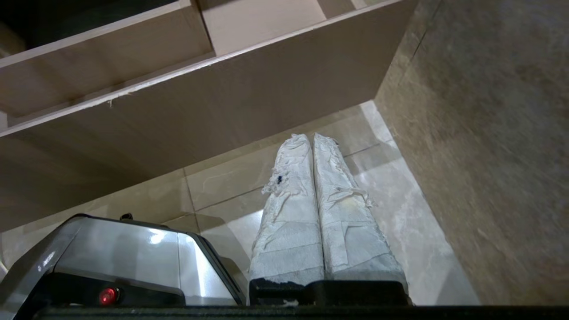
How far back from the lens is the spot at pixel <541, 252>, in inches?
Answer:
I'd estimate 16.8 inches.
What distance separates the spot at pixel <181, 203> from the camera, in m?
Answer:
It's about 0.731 metres away.
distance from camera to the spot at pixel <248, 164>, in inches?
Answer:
Looks like 29.5 inches.
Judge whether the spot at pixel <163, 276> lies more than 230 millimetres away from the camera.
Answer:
Yes
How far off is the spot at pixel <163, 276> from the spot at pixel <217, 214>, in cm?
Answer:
About 26.9 centimetres apart.
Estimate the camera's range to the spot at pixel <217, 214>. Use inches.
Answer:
Looks like 28.1 inches.
